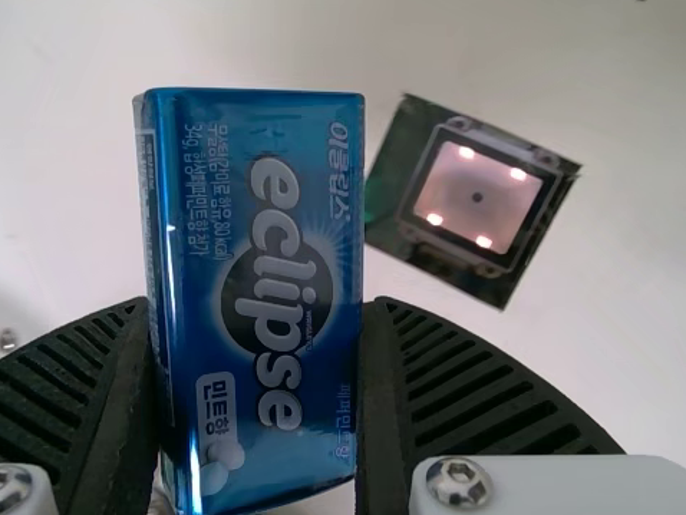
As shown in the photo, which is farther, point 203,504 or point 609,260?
point 609,260

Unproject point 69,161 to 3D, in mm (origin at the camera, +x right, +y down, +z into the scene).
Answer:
(-146, -51, 292)

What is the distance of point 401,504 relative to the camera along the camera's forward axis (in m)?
0.065

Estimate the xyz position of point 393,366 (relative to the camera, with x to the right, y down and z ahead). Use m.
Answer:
(0.008, 0.018, 0.093)

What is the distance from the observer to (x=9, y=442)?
2.78 inches

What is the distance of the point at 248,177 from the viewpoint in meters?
0.091

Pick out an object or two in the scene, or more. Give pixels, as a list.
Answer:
- square scanner window (481,204)

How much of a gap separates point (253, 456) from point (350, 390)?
2.1 cm

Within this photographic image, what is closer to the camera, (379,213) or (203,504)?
(203,504)

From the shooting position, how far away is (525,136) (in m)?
0.212

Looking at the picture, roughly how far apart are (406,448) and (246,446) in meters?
0.034

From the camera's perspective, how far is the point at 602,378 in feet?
0.685

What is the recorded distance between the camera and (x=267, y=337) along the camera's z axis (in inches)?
3.75

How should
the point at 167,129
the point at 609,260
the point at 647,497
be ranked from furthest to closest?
the point at 609,260 > the point at 167,129 > the point at 647,497

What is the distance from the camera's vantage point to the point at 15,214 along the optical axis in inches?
12.23

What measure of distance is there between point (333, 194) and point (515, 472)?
2.08 inches

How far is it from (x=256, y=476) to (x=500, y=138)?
0.162 meters

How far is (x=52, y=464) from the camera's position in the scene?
6.8 centimetres
